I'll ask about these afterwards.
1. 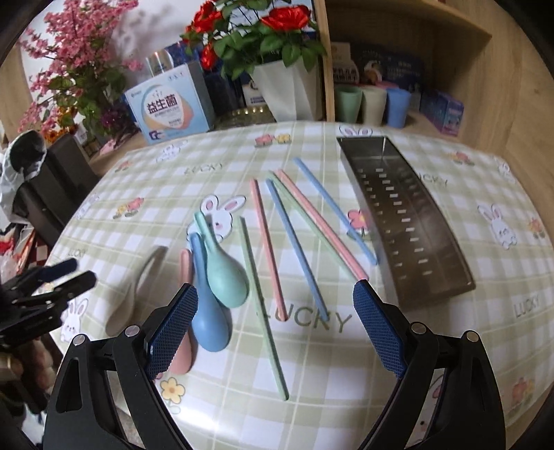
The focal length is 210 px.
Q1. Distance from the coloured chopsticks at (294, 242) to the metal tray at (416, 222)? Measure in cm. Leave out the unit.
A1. 16.7

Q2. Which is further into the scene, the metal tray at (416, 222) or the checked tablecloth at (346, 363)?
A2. metal tray

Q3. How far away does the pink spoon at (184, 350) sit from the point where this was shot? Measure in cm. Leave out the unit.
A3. 17.4

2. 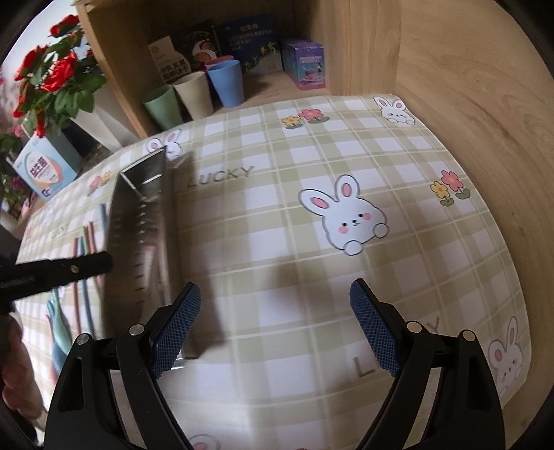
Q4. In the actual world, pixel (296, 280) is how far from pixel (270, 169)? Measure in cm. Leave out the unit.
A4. 14.6

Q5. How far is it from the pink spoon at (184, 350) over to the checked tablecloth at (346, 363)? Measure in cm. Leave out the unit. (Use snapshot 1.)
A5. 15.5

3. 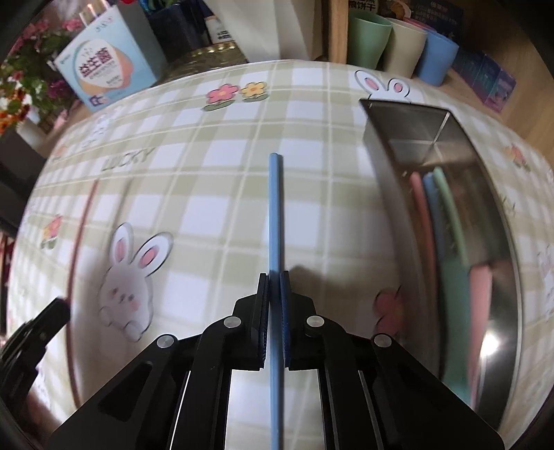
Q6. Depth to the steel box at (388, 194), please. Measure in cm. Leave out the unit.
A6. 12.7

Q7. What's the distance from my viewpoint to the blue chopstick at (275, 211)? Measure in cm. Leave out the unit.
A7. 14.6

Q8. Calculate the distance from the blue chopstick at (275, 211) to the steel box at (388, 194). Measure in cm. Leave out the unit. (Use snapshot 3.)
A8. 7.8

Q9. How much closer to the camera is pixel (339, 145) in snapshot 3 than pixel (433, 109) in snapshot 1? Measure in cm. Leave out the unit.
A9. 28.0

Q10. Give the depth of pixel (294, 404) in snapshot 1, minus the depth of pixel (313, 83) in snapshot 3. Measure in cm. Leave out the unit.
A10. -5.5

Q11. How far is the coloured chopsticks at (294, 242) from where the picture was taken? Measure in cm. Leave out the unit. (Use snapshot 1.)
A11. 24.9

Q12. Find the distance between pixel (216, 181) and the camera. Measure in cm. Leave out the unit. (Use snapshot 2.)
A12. 26.6

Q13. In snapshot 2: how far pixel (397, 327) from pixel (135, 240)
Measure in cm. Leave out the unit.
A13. 28.8

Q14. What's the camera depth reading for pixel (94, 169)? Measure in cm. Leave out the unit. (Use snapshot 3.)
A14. 20.9

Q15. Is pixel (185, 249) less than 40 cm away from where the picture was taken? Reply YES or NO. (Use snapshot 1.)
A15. YES

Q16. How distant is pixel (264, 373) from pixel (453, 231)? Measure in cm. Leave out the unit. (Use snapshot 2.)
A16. 24.7

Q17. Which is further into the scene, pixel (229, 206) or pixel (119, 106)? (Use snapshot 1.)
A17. pixel (119, 106)

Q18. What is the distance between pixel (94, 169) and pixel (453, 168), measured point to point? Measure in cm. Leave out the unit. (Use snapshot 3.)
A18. 42.1

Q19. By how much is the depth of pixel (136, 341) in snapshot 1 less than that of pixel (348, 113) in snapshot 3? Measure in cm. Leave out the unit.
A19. 11.8

